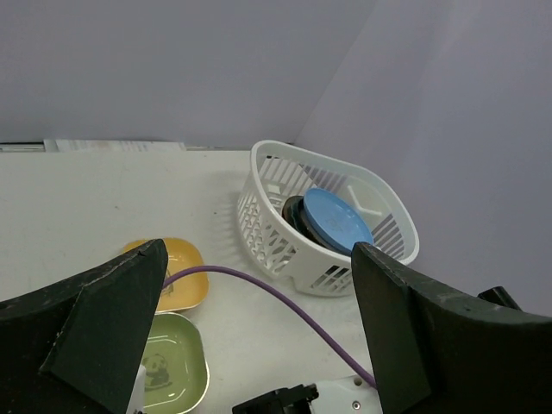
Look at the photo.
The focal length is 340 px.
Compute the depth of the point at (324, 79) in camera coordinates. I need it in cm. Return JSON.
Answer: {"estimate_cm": 102.4}
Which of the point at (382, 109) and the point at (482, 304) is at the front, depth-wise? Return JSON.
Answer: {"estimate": "point at (482, 304)"}
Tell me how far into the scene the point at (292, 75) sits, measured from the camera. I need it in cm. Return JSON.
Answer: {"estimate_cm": 94.5}
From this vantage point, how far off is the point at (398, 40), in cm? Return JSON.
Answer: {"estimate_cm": 86.2}
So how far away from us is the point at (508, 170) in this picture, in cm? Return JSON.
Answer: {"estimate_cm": 71.9}
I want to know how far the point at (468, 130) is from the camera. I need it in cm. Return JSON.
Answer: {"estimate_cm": 76.8}
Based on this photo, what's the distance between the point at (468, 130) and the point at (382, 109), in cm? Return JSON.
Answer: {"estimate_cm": 23.1}
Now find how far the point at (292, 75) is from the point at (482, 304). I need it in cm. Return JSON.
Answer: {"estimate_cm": 95.4}
